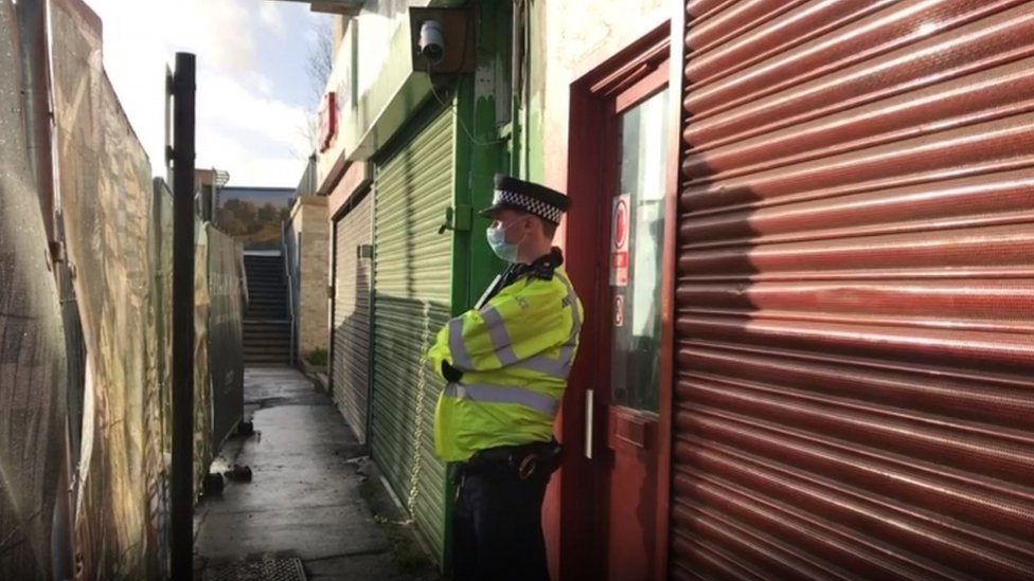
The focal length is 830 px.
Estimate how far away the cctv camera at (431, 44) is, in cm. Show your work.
Endpoints: (428, 19), (433, 63)
Physical size: about 24.9 cm
Size in pixels = sqrt((433 - 428)^2 + (63 - 19)^2) = 44 px
Distance from the camera = focal length * physical size / size in pixels = 830 * 24.9 / 44 = 469.7 cm
